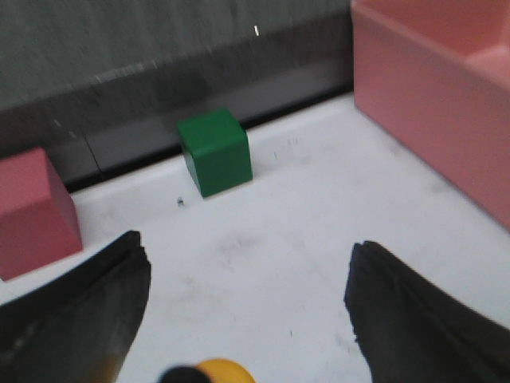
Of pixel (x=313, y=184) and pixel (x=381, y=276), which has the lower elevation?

pixel (x=313, y=184)

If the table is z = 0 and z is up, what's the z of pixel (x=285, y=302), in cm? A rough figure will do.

0 cm

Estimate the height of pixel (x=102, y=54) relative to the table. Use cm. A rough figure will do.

10 cm

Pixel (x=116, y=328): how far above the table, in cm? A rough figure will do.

16 cm

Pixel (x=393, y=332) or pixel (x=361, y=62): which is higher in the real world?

pixel (x=393, y=332)

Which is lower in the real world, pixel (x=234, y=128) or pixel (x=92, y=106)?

pixel (x=234, y=128)

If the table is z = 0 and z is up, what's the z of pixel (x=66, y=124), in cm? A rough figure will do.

7 cm

